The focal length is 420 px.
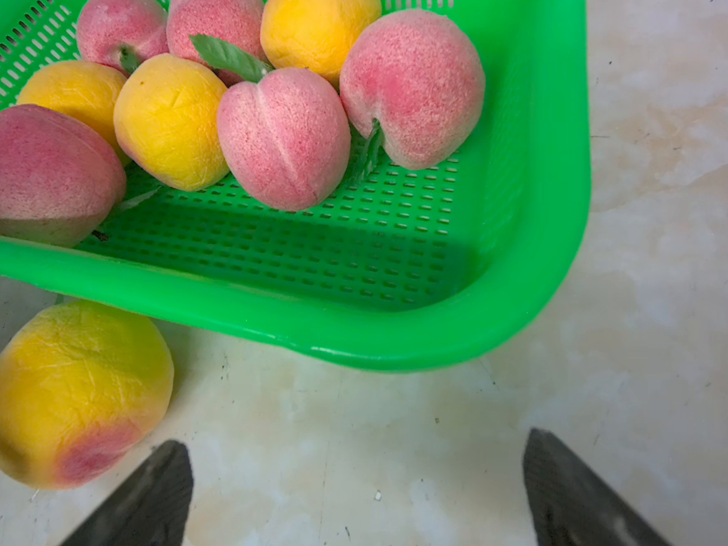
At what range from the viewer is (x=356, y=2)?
0.238 metres

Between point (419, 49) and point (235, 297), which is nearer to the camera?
point (235, 297)

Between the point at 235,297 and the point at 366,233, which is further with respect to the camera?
the point at 366,233

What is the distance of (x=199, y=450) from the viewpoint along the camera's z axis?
22.6 centimetres

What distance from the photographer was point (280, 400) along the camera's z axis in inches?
8.93

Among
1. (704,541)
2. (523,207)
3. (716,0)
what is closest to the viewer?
(523,207)

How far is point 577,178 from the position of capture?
0.140m

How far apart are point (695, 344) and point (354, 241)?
0.170 m

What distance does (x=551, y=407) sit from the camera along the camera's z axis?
198 millimetres

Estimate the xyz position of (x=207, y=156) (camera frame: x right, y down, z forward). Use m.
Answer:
(-0.094, -0.066, 0.244)

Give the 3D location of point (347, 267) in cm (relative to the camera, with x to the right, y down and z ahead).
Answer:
(-1.0, -0.4, 24.4)

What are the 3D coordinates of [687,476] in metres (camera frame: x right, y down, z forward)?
(0.130, 0.075, 0.179)

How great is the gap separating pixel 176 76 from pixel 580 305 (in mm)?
245

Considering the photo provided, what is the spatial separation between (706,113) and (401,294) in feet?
0.656

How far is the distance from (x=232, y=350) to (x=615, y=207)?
22.4 centimetres

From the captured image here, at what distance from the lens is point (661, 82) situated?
247 millimetres

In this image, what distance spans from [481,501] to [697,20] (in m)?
0.302

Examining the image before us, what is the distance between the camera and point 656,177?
8.93 inches

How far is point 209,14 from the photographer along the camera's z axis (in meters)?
0.248

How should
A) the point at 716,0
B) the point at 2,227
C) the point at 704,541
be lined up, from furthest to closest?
the point at 716,0 → the point at 2,227 → the point at 704,541

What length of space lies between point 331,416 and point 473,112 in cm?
16.4

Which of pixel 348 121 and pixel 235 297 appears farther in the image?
pixel 348 121

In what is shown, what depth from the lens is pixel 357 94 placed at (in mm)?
220
